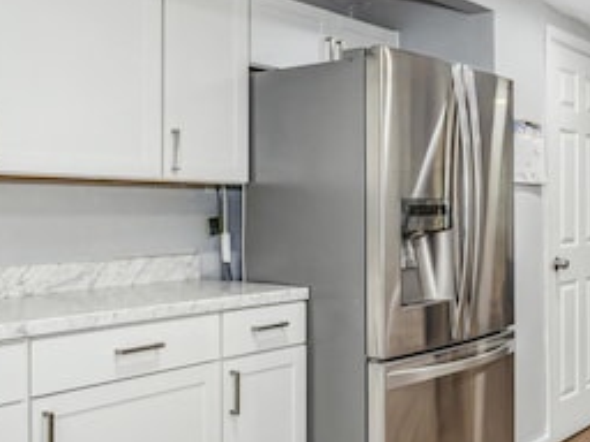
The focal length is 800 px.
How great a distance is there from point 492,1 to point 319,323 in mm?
1621

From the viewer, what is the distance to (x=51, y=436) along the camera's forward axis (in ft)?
7.38

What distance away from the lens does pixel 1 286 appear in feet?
8.87

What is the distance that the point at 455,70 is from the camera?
2.89 metres

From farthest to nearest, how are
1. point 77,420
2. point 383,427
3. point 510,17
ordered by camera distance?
point 510,17 → point 383,427 → point 77,420

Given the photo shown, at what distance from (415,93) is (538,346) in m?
1.56

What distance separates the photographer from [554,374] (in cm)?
387

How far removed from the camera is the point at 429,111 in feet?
9.21

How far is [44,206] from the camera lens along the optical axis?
9.26ft

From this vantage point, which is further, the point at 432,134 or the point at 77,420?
the point at 432,134

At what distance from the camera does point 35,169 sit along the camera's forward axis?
8.08 ft

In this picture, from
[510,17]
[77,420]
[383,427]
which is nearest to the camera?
[77,420]

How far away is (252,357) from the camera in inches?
108

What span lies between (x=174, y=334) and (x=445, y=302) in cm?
97

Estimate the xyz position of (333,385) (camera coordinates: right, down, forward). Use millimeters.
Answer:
(143, 572, 2839)

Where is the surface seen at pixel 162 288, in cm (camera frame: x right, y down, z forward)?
(-44, 23, 295)

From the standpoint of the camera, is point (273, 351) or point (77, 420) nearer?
point (77, 420)

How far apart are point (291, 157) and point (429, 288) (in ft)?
2.23

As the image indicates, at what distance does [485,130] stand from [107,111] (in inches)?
53.7

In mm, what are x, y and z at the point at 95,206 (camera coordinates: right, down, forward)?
(-654, -54, 2942)

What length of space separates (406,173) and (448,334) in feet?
2.06

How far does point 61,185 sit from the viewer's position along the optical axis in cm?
285
